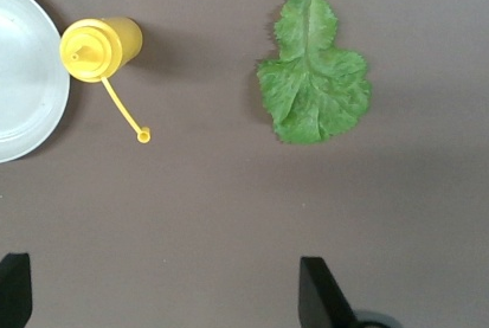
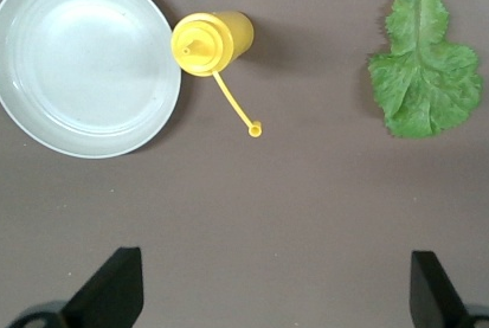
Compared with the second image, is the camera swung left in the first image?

no

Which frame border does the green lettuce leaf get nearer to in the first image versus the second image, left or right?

left

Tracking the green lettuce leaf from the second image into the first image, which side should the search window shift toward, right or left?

left

